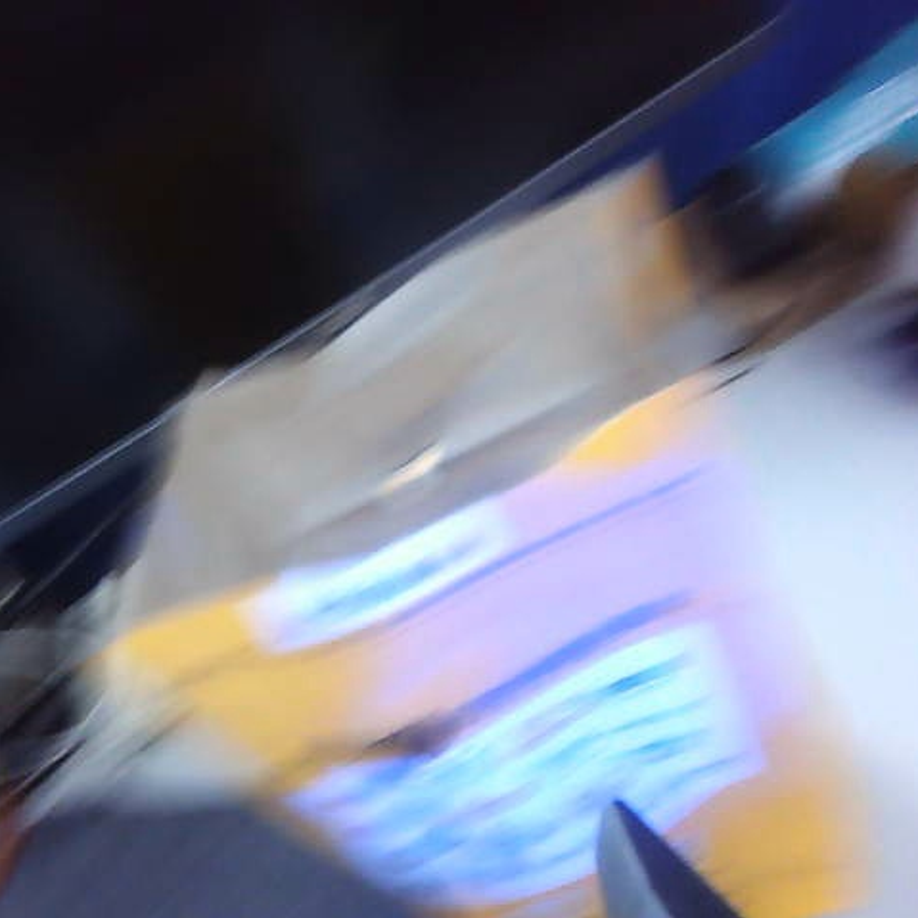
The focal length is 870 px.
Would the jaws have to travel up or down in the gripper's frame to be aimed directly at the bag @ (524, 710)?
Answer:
To aim directly at the bag @ (524, 710), the end effector must shift, in its own frame, down.
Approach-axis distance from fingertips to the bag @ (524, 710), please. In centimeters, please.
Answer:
Only counting the approach direction, the bag @ (524, 710) is forward of the fingertip plane by 10.7 centimeters.
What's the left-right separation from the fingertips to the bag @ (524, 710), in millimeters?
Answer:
Compared with the fingertips, the bag @ (524, 710) sits off to the side by 55 millimeters right.
